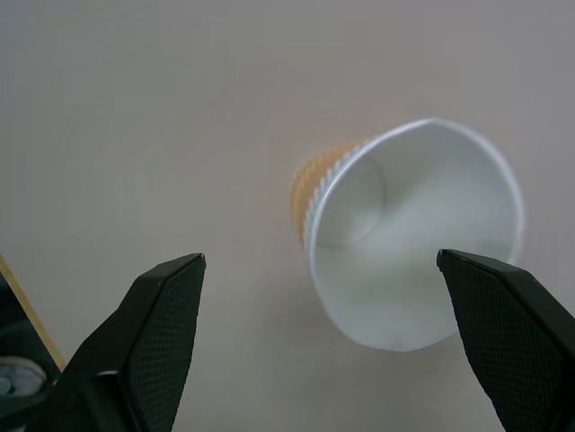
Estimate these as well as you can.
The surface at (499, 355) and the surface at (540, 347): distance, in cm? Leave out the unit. 1.3
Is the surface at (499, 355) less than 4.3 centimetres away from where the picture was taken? No
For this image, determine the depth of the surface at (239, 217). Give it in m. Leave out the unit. 0.191
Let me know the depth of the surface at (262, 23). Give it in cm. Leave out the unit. 16.8
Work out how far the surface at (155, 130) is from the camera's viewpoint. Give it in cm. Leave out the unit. 17.3
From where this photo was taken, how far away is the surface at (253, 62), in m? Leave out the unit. 0.172
